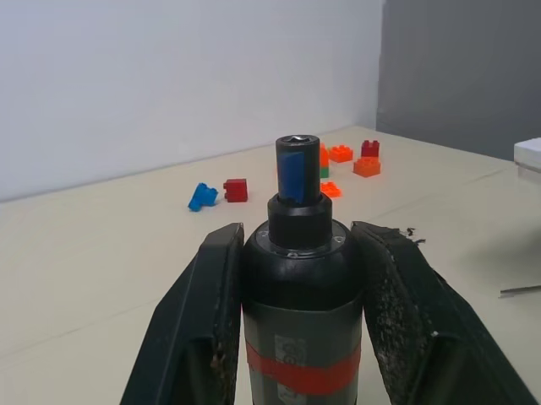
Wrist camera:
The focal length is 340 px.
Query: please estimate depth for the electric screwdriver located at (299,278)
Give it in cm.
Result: Somewhere near 7.7 cm.
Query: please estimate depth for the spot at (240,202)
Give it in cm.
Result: Somewhere near 50.1 cm.
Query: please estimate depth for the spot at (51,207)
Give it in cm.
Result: Somewhere near 52.8 cm.
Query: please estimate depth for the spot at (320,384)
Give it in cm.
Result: Somewhere near 8.6 cm.
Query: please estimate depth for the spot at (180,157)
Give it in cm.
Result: Somewhere near 70.0 cm.
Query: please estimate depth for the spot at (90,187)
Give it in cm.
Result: Somewhere near 58.9 cm.
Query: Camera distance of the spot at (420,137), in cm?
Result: I'd estimate 86.9 cm.
